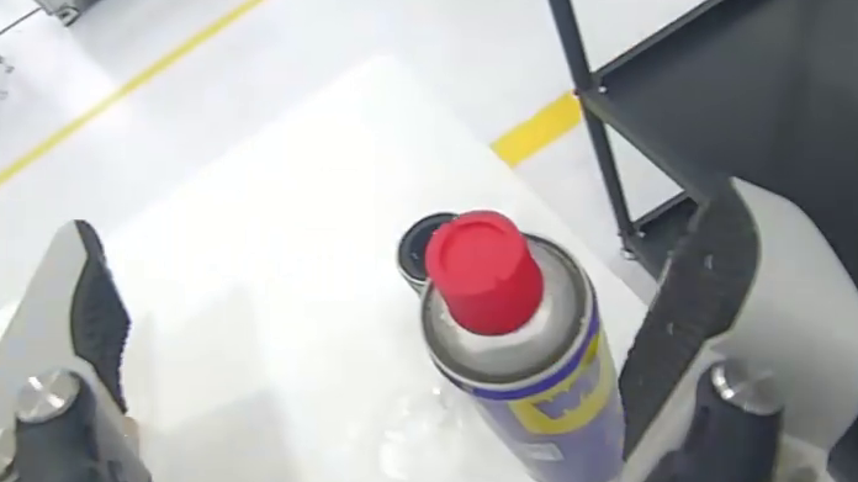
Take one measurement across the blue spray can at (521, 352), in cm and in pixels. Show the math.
Real size ≈ 5.5 cm
Edge pixels: (444, 373), (601, 331)
Apparent size = √((601 - 444)² + (373 - 331)²) = 163 px
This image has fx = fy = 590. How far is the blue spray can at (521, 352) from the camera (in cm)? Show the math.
Depth = focal length · real size / apparent size = 590 · 5.5 / 163 = 19.9 cm
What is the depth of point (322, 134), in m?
0.561
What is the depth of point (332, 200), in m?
0.502
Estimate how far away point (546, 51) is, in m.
1.403
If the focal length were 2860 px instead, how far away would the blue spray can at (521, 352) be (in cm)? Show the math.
Depth = focal length · real size / apparent size = 2860 · 5.5 / 163 = 96.5 cm
